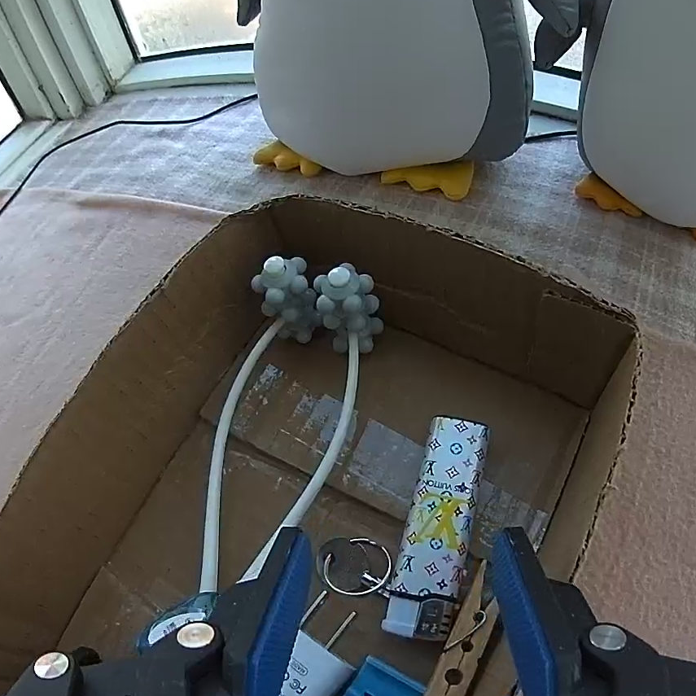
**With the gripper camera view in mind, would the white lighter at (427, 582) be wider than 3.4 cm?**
no

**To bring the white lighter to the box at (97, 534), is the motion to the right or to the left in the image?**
left

